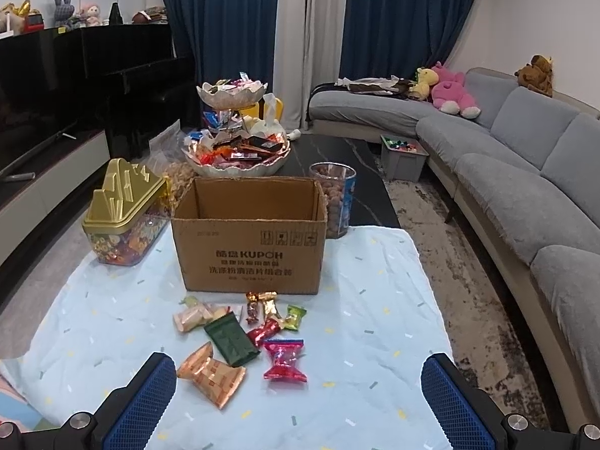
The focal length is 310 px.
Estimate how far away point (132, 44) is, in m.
1.695
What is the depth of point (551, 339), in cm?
67.7
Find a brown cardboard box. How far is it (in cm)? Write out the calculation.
Pixel: (242, 234)
Endpoints: (172, 233), (325, 236)
Size in pixels = √((325 − 172)² + (236 − 233)²) = 153 px
Actual size ≈ 22.8 cm
Distance from the camera = focal length × actual size / size in pixels = 310 × 22.8 / 153 = 46.2 cm
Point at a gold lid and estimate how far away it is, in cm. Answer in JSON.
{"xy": [127, 190], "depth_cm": 53.7}
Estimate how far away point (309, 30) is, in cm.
209.0
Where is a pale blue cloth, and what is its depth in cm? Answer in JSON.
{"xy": [360, 428], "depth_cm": 35.1}
